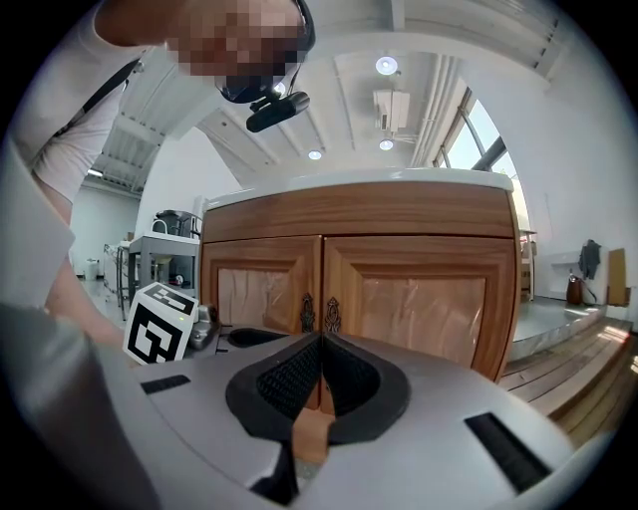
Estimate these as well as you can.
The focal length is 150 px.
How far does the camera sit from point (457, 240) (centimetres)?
16.0
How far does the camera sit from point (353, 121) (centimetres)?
484.6
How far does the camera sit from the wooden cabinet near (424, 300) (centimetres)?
17.5
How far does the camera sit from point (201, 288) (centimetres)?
28.9
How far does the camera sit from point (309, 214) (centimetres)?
22.4
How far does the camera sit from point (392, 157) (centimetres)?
603.9
